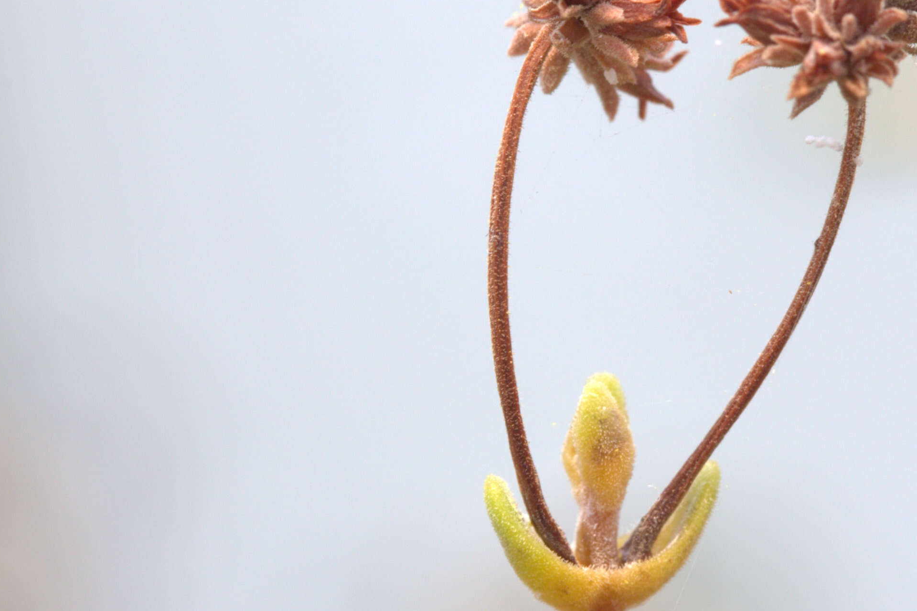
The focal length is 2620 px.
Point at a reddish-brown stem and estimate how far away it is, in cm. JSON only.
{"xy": [502, 304], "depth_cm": 9.5}
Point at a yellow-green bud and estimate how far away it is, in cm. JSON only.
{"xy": [600, 469], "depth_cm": 10.0}
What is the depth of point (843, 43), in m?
0.096
